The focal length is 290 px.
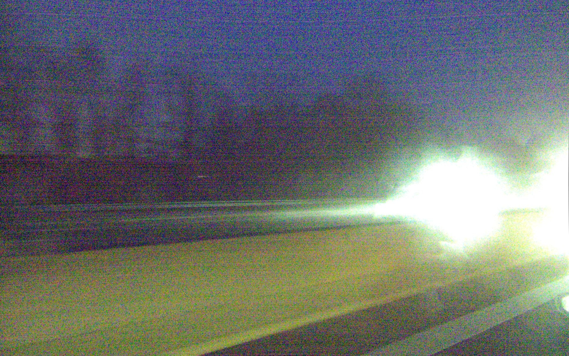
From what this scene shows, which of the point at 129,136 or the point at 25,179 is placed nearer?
the point at 25,179

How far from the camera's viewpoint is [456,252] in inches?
192

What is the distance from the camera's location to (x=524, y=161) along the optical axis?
154 feet

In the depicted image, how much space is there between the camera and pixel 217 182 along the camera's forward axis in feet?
116

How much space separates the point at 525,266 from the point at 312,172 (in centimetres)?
4126

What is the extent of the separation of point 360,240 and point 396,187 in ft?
182

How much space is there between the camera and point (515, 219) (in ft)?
19.9

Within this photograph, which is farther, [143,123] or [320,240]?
[143,123]

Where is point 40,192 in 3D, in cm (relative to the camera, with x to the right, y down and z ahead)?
(-2168, 108, 2567)

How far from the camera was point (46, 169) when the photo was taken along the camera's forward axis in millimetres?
28088

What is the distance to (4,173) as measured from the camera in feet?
80.3

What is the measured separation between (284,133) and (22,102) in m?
31.8

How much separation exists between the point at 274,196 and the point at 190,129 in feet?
45.1

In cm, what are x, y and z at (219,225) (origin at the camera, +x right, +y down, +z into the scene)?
(-327, 213, 1424)

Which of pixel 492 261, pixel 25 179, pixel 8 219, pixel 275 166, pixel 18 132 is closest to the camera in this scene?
pixel 492 261

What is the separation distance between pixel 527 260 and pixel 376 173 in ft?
171

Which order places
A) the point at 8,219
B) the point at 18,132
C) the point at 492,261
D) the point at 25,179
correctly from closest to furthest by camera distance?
the point at 492,261 < the point at 8,219 < the point at 25,179 < the point at 18,132

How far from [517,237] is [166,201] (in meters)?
26.6

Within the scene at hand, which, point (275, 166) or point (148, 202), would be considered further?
point (275, 166)

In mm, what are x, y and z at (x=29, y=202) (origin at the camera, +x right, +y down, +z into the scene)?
(-19712, 1635, 22380)

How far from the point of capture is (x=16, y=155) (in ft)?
94.6

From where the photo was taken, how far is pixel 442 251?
4.75 m

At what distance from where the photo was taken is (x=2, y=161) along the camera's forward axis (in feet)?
90.2
